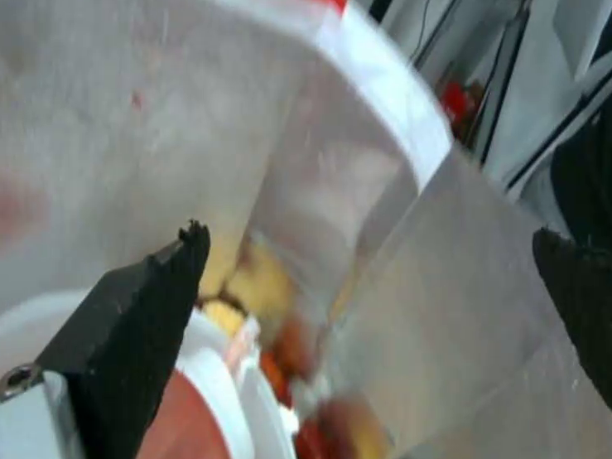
<question>What depth does the camera see point (293,403) at? (Unit: millimeters)</question>
<answer>405 millimetres</answer>
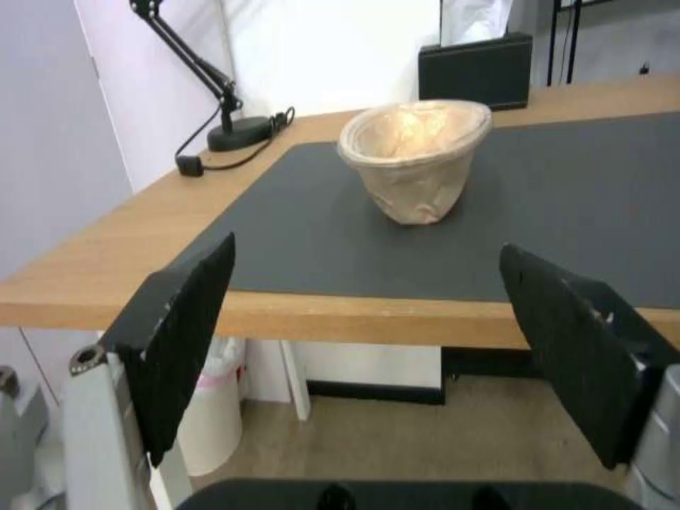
<question>What depth does the camera see the bowl @ (414,160) at? (Unit: millimeters)</question>
<answer>270 millimetres</answer>
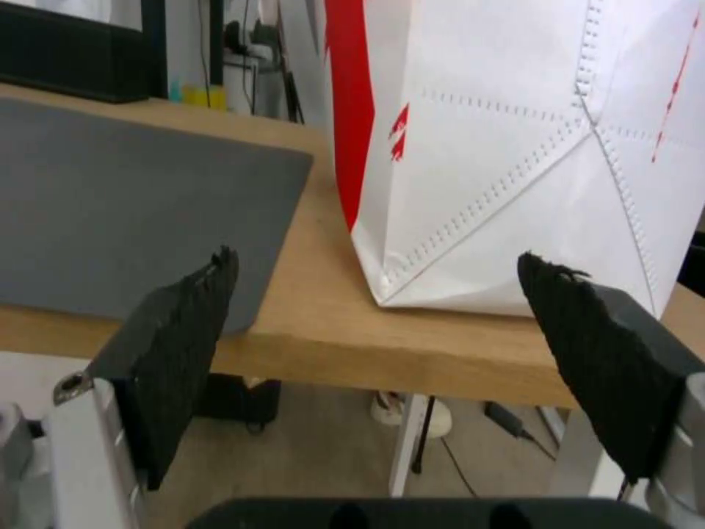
<question>What depth does the camera see the bag @ (515,148) at? (Unit: millimeters)</question>
<answer>189 millimetres</answer>
